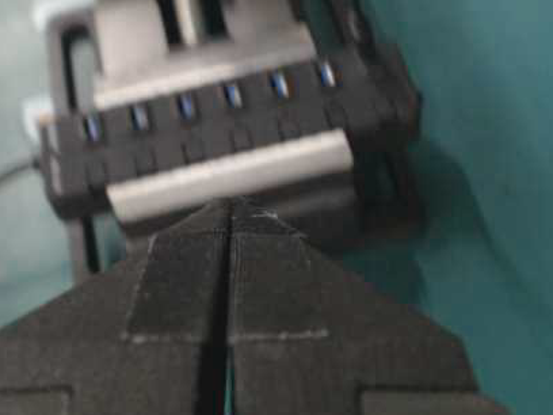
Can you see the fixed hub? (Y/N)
Y
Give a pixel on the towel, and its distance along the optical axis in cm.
I can't find the towel in this picture.
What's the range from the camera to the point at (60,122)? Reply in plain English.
The point at (60,122) sits about 37.4 centimeters away.
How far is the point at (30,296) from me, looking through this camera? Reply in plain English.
It's 39.6 centimeters away.
